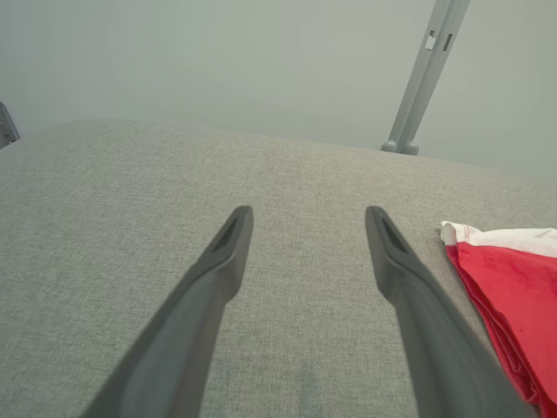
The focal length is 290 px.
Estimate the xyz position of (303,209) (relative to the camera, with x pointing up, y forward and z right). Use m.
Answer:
(0.000, 0.255, 0.023)

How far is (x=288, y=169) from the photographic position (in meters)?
0.307

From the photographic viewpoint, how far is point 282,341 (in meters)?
0.168

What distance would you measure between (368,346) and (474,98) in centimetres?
70.1

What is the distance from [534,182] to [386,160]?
0.222 meters

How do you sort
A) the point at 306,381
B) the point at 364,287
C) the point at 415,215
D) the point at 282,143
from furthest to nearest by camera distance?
the point at 282,143 → the point at 415,215 → the point at 364,287 → the point at 306,381

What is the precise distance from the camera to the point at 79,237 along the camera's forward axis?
0.213m

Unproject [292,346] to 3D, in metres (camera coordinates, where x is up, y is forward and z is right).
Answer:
(-0.080, 0.166, 0.008)

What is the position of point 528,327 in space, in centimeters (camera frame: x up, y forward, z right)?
(-8.1, 17.3, 16.8)

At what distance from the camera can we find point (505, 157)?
2.301 feet

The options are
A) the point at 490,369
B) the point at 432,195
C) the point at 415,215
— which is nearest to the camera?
the point at 490,369

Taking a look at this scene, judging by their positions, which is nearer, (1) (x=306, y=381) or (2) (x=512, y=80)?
(1) (x=306, y=381)

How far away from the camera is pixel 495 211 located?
283mm

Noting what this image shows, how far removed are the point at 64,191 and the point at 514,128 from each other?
2.956 feet

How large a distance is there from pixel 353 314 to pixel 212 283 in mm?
132

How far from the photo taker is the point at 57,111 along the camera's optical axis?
2.224 ft

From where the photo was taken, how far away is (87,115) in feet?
2.231

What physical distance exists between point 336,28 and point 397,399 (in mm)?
617

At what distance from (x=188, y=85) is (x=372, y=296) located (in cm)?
61.4

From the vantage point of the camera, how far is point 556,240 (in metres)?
0.222

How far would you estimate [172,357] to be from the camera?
6.2 cm

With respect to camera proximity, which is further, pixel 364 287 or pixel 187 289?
pixel 364 287

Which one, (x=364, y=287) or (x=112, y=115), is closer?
(x=364, y=287)
